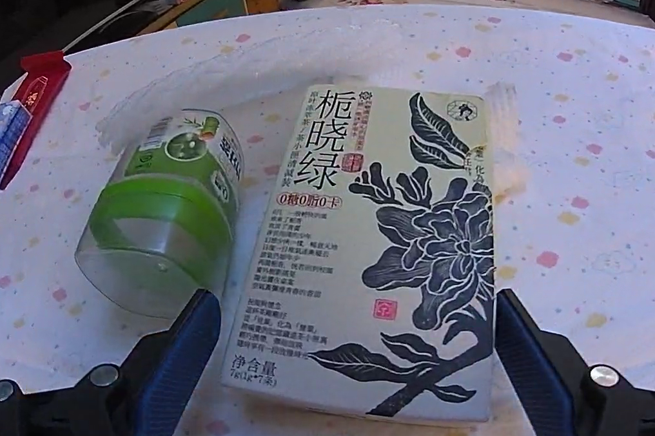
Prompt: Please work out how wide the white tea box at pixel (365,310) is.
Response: 0.069 m

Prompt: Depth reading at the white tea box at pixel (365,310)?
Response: 0.101 m

